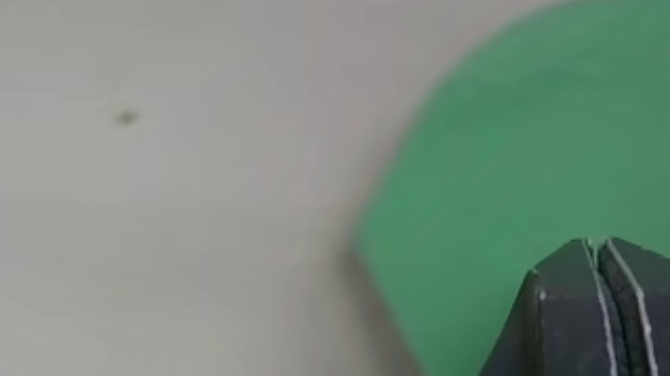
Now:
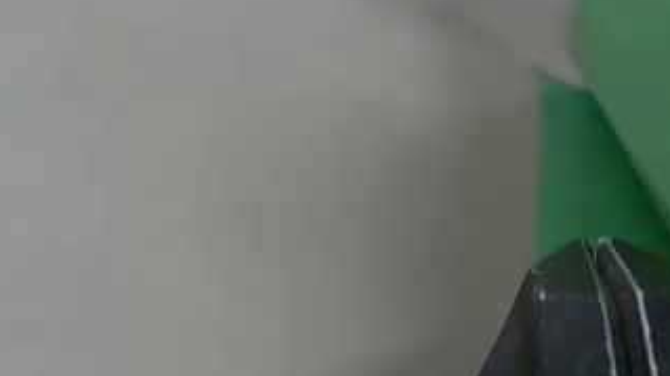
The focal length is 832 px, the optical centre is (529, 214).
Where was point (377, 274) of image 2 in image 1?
hidden
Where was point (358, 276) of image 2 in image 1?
hidden
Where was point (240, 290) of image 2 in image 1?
hidden
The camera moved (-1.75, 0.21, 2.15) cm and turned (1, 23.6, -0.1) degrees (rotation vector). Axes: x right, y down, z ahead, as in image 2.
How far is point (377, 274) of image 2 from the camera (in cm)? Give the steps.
Same point in image 1: hidden, so can't triangulate
Estimated depth ≈ 11.6 cm
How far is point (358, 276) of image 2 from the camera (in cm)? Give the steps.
Same point in image 1: hidden, so can't triangulate
Estimated depth ≈ 11.5 cm
